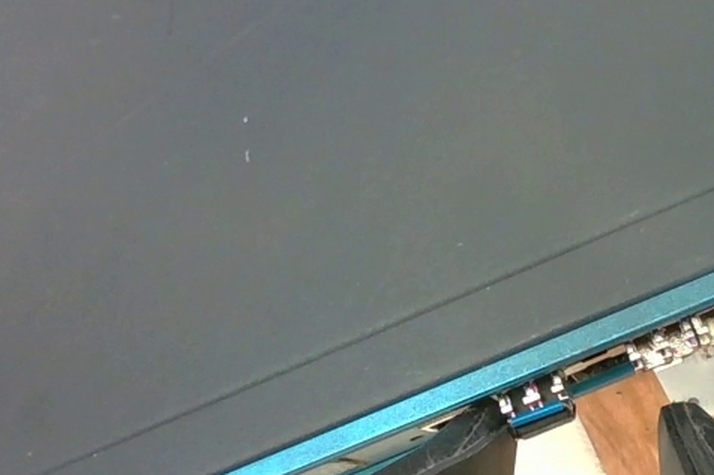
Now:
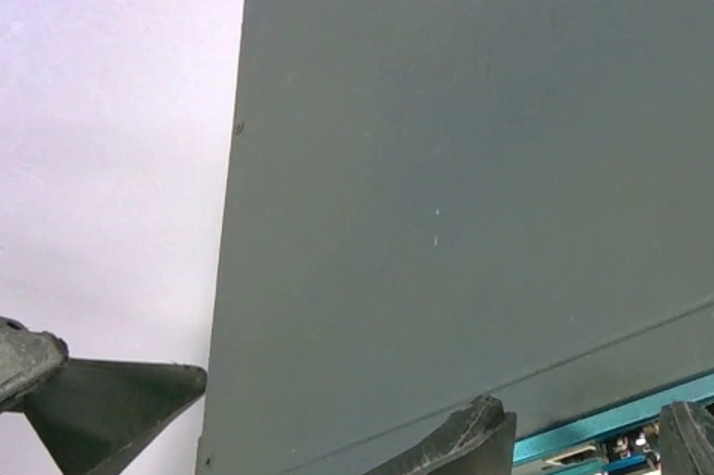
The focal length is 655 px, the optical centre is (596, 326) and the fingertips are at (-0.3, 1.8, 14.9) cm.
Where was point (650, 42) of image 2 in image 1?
out of view
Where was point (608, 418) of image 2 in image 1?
[523, 361]
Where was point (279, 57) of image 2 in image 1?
out of view
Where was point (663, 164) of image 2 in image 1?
[561, 62]
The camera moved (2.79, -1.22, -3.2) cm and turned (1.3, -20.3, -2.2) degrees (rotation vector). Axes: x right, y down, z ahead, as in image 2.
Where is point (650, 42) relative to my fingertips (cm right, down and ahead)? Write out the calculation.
Match in image 1: out of view, so can't triangulate
Depth by eye ≈ 18.9 cm
Right of the camera = (x - centre x) * depth / focal length = (650 - 596) * 18.9 / 655 = 1.6 cm
Down from the camera = (y - centre y) * depth / focal length = (42 - 326) * 18.9 / 655 = -8.2 cm
Offset = (right, down, depth) - fingertips = (1.6, -8.2, 18.9) - (-0.3, 1.8, 14.9) = (1.9, -10.0, 4.0) cm
Between the fingers? no
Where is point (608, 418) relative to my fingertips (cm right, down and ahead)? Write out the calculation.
Match in image 1: (523, 361)
Lens distortion: small
With the camera's turn undone = (523, 361) rotated by (-1.3, 20.3, 2.2) degrees = (757, 379)
Disparity in x = 757 - 608 = 149 px
Pixels from centre = 757 - 596 = 161 px
Depth = (focal length * move right - pixels from centre * move ahead) / disparity = (655 * 2.79 - 161 * (-3.2)) / 149 = (1827.45 - (-515.2)) / 149 = 2342.65 / 149 = 15.7 cm
Right of the camera = (x - centre x) * depth / focal length = (608 - 596) * 15.7 / 655 = 0.3 cm
Down from the camera = (y - centre y) * depth / focal length = (418 - 326) * 15.7 / 655 = 2.2 cm
Offset = (right, down, depth) - fingertips = (0.3, 2.2, 15.7) - (-0.3, 1.8, 14.9) = (0.6, 0.4, 0.8) cm
Between the fingers? yes
